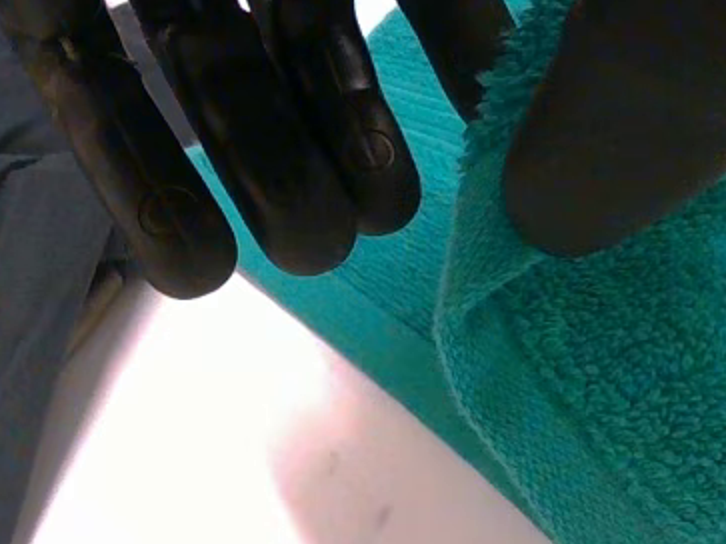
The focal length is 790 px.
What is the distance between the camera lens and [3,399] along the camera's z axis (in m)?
0.243

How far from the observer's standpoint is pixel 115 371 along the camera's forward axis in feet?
0.900

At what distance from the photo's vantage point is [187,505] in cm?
22.8

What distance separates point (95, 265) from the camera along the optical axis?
0.872 feet

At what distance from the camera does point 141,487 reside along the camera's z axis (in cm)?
24.0

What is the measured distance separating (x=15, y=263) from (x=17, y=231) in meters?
0.010

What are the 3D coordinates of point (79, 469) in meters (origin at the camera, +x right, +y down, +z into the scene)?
(-0.090, 0.063, 0.253)

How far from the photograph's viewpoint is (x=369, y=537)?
0.645 feet

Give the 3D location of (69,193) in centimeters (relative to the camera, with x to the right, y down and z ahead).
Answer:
(-9.8, -2.6, 26.6)

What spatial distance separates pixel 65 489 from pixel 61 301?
5.9 cm

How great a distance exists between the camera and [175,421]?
0.251 m

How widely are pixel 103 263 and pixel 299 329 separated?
85mm

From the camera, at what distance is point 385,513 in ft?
0.654

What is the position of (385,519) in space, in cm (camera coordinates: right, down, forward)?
(0.6, 6.3, 19.8)

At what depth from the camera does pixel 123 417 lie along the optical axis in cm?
26.1

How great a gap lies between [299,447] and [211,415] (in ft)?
0.121
